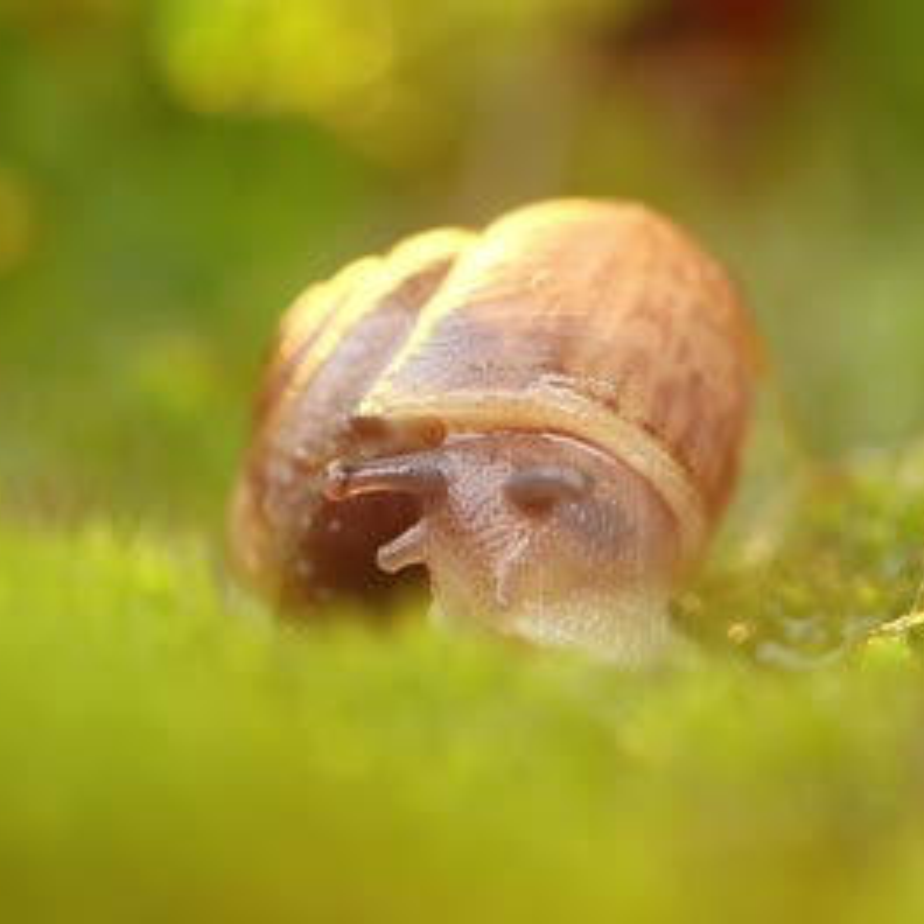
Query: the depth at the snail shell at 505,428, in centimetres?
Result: 8.0cm
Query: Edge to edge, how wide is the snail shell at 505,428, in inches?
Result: 0.6in
